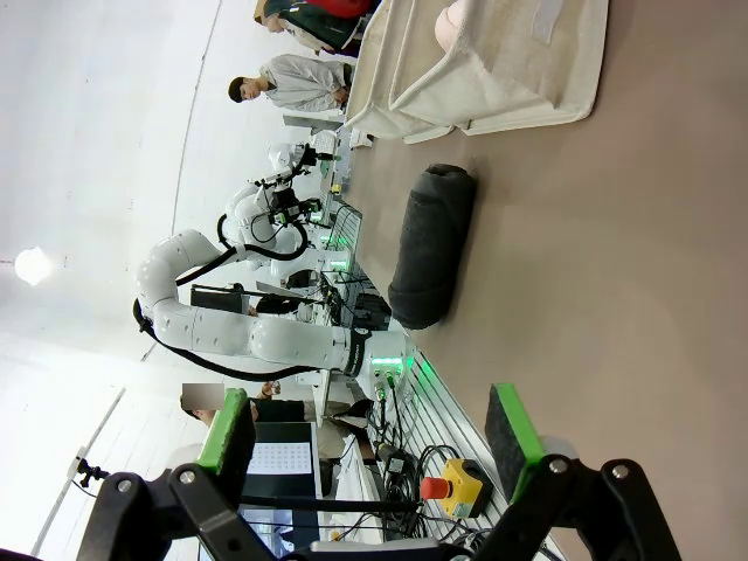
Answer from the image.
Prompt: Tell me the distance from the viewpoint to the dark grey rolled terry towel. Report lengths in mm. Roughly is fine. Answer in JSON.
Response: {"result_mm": 506}

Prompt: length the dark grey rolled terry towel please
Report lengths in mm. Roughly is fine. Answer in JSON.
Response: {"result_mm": 214}

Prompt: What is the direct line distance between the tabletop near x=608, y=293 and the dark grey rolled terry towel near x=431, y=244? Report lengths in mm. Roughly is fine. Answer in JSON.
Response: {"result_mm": 257}

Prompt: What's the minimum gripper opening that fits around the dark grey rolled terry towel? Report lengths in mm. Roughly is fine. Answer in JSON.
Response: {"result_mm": 81}

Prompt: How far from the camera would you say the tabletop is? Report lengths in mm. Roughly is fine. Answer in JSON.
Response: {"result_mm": 277}

